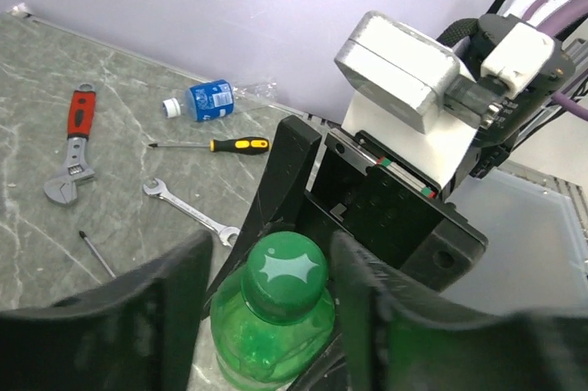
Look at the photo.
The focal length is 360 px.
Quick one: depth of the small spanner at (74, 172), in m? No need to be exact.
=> 0.51 m
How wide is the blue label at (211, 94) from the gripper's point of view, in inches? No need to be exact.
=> 3 in
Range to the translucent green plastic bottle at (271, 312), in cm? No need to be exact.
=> 13 cm
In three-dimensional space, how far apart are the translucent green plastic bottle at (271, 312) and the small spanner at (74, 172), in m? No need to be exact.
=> 0.49 m
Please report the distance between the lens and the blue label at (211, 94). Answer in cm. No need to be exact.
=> 61 cm
